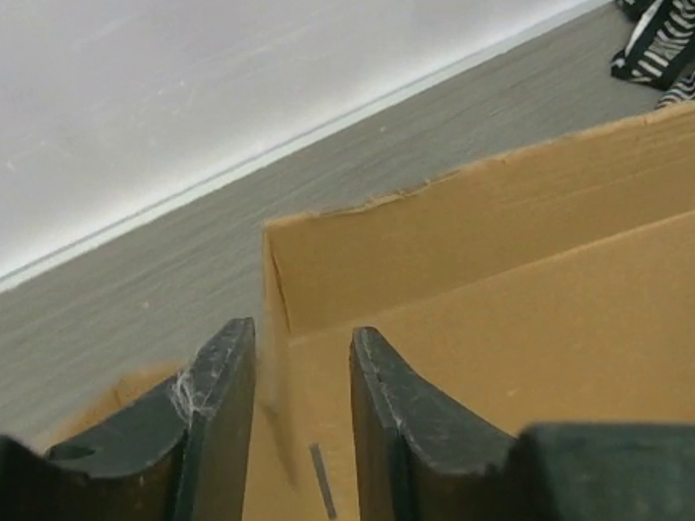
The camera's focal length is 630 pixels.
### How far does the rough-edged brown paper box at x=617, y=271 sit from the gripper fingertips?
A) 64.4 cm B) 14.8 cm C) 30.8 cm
B

